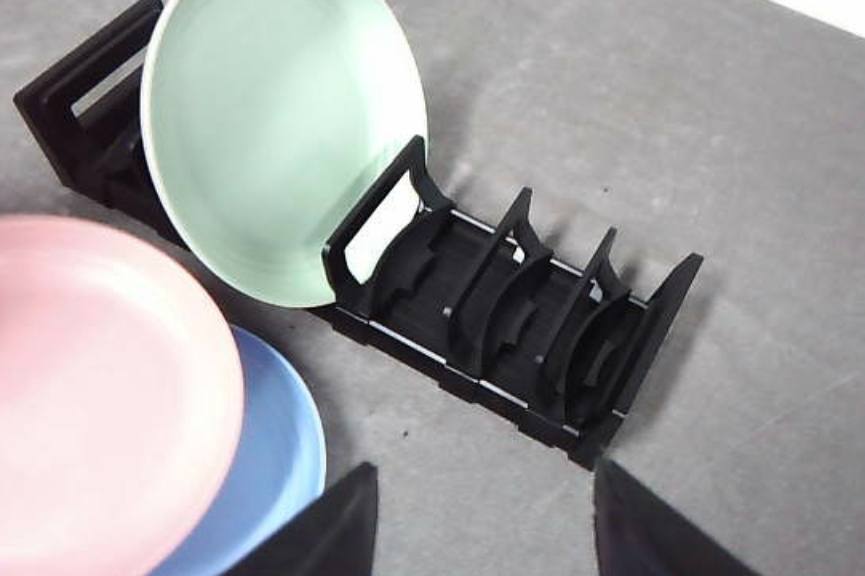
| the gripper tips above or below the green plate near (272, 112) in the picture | below |
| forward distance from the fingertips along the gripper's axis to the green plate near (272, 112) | 33.0 centimetres |
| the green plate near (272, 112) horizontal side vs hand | left |
